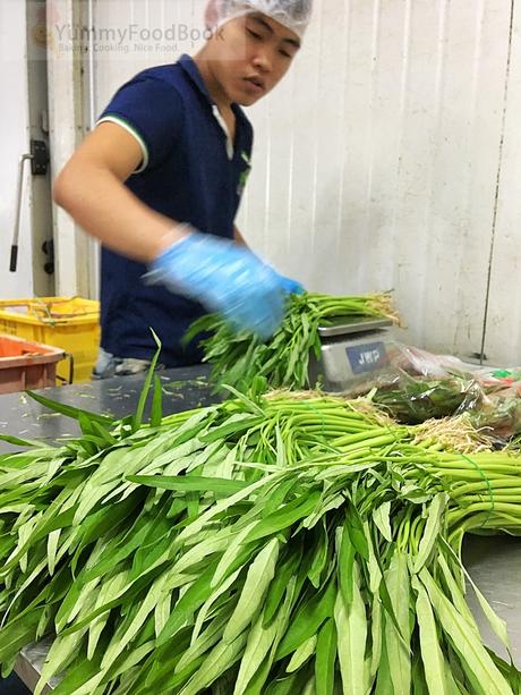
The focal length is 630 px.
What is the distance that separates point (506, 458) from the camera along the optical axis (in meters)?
0.91

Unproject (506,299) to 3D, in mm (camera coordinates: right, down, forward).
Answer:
(706, -136, 1810)

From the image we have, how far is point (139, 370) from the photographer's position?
1.73 meters

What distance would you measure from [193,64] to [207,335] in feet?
2.35

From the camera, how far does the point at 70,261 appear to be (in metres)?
3.46

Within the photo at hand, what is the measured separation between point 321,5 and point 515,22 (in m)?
0.72

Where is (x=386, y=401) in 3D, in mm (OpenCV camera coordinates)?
(223, 96, 1113)

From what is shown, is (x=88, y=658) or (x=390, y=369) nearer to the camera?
(x=88, y=658)

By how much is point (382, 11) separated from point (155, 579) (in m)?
1.93

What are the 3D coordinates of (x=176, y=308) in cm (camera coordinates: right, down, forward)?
(-23, -10, 171)

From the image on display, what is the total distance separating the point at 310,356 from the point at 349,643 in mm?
877

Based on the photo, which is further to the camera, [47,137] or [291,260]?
[47,137]

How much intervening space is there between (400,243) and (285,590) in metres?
1.59

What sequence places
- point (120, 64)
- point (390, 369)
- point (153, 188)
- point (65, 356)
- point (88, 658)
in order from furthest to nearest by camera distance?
1. point (120, 64)
2. point (65, 356)
3. point (153, 188)
4. point (390, 369)
5. point (88, 658)

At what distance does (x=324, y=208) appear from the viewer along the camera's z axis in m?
2.25

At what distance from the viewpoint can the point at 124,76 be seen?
125 inches

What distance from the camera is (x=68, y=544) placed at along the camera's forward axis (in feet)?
2.24

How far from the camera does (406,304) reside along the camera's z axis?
6.70 feet

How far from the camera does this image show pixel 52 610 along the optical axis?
677mm

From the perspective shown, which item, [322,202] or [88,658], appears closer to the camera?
[88,658]

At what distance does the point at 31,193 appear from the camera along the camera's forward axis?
3.53 metres

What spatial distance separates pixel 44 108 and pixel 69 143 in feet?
1.09

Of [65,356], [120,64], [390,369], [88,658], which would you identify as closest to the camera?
[88,658]
